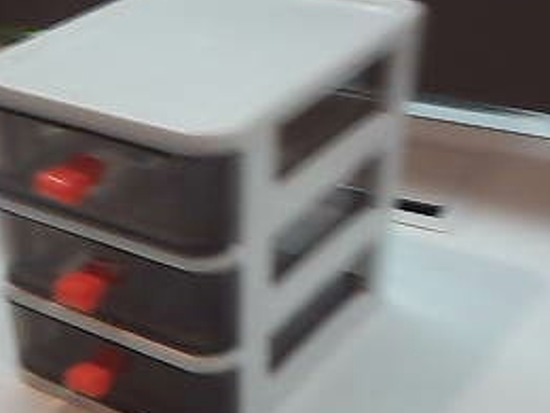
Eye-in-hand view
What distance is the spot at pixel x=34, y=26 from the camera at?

Approx. 84.9cm.

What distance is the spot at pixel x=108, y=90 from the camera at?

Approx. 37.6cm.

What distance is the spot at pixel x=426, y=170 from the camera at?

Approx. 66.9cm.

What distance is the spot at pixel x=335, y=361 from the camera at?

Approx. 48.1cm.

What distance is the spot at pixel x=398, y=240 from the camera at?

Approx. 58.9cm.

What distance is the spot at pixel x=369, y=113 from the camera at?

Approx. 44.9cm.

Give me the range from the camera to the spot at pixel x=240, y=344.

Approx. 37.8cm.

